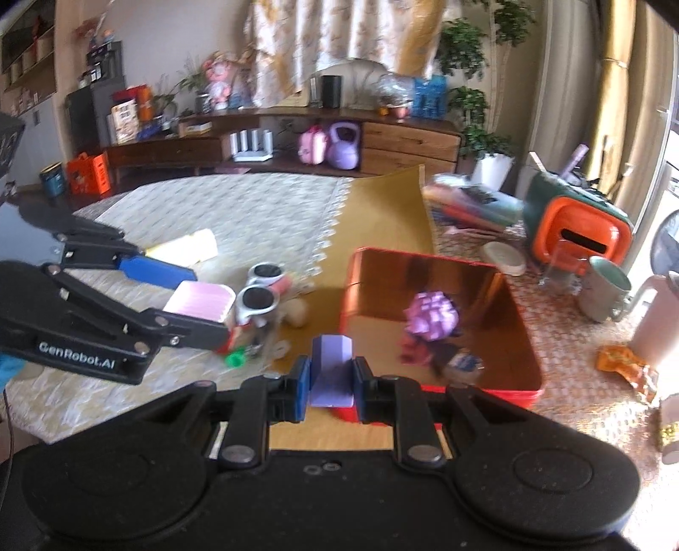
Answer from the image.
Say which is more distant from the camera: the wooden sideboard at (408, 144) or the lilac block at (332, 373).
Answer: wooden sideboard
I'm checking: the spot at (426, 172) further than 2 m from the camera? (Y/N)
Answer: N
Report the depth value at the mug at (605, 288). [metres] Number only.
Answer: 0.325
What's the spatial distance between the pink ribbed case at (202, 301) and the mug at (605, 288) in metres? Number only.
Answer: 0.488
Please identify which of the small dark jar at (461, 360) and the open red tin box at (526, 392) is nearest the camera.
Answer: open red tin box
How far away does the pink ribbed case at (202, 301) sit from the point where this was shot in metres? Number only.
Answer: 0.190
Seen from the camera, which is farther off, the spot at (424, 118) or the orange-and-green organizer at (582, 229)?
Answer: spot at (424, 118)
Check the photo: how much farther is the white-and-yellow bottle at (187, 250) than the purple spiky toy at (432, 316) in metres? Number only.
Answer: 0.103
